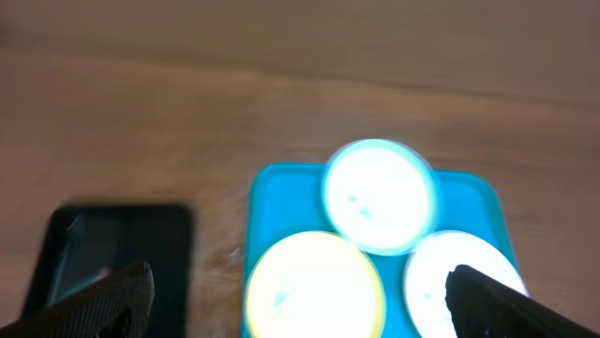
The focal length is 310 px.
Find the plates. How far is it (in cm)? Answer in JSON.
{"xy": [380, 196], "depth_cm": 50.1}
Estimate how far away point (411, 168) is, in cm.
51.6
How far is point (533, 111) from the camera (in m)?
0.639
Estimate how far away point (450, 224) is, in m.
0.503
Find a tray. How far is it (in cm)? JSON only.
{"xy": [282, 198], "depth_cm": 48.5}
